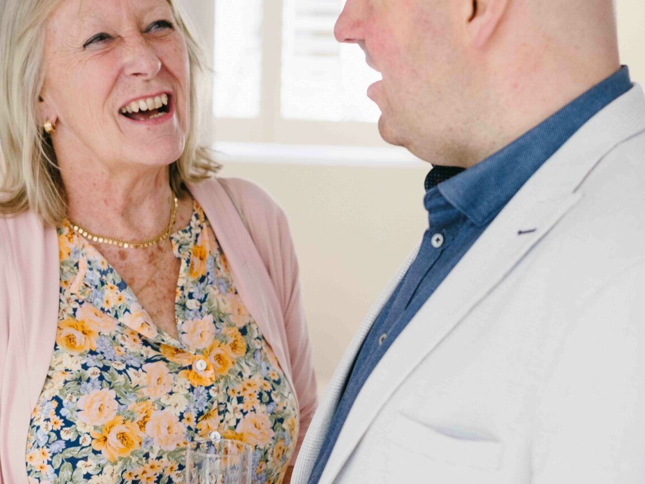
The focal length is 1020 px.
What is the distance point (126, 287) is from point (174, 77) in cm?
41

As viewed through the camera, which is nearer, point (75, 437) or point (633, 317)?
point (633, 317)

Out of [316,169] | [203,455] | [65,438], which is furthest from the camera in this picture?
[316,169]

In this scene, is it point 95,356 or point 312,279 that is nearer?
point 95,356

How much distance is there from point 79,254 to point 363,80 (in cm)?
343

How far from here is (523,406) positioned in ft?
3.28

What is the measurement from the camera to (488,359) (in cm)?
104

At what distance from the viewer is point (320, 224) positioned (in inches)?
189

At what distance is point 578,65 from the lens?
1.11 m

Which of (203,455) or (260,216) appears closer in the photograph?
(203,455)

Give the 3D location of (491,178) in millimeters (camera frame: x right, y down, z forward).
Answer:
(191, -72, 1173)

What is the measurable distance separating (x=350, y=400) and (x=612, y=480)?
1.55 ft

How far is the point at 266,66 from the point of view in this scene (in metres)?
5.08

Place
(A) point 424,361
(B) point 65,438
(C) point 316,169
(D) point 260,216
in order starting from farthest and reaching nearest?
1. (C) point 316,169
2. (D) point 260,216
3. (B) point 65,438
4. (A) point 424,361

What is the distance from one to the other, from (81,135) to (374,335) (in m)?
0.74

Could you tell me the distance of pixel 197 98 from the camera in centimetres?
202

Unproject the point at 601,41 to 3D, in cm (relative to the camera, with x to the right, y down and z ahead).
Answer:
(30, -21, 112)

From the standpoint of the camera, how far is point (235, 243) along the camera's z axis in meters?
1.96

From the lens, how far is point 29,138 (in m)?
1.83

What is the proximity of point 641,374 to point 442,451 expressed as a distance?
9.0 inches

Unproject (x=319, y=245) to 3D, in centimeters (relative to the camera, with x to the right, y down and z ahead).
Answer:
(-1, 1, 483)

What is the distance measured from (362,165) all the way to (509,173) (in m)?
3.59

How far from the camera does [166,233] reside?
1.90 meters
